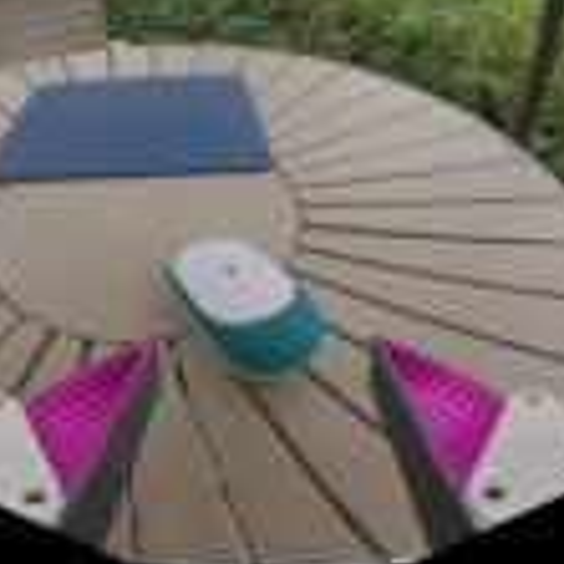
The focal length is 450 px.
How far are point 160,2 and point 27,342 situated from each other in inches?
92.95

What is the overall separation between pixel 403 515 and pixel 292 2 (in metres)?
2.054

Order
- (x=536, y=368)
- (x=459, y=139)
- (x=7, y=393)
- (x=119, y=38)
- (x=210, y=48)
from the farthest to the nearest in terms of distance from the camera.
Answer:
(x=119, y=38) → (x=210, y=48) → (x=459, y=139) → (x=536, y=368) → (x=7, y=393)

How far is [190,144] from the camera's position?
1.203 ft

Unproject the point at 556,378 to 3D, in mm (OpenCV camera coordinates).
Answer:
(162, 68, 226)

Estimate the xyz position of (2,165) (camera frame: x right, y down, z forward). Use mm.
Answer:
(-243, -88, 321)

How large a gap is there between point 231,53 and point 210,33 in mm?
1800

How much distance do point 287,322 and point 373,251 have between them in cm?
10.9

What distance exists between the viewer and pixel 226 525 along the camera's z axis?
0.560ft

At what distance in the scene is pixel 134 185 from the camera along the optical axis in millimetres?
325

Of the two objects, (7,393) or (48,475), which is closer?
(48,475)

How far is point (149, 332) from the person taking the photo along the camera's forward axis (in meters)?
0.236

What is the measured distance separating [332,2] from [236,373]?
187.2cm

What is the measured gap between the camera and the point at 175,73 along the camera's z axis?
48.8 centimetres

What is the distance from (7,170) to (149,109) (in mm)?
162

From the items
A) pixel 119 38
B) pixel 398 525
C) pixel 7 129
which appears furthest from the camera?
pixel 119 38

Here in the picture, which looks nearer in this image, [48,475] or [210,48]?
[48,475]

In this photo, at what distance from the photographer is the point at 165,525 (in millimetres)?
166

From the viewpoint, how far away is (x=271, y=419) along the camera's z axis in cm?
21.3

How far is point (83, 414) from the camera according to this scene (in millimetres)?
110

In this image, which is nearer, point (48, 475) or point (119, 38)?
point (48, 475)

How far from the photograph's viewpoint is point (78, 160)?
0.336 meters

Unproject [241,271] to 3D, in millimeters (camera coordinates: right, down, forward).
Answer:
(-22, -5, 239)
